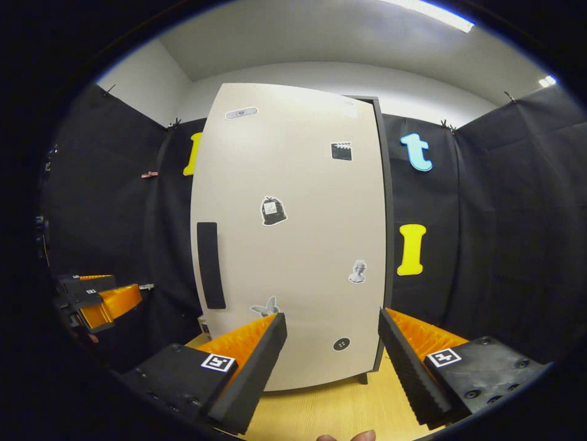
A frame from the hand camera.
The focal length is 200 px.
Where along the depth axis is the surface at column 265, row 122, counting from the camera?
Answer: 29.1 cm
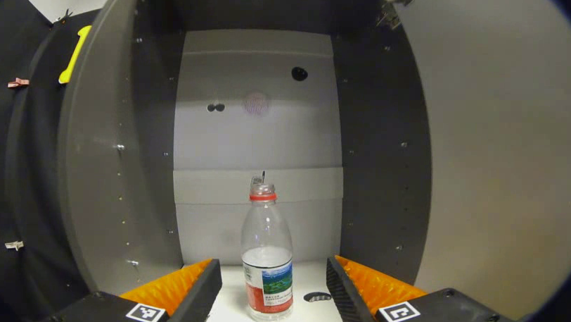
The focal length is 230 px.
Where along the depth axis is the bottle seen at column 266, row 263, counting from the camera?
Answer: 21.8 cm
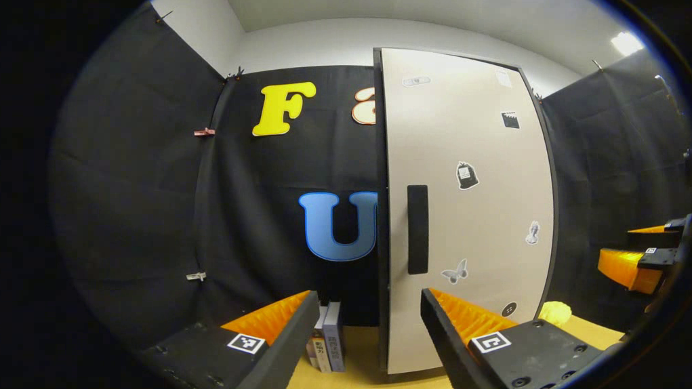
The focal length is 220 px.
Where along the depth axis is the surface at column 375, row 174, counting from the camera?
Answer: 78.3 cm
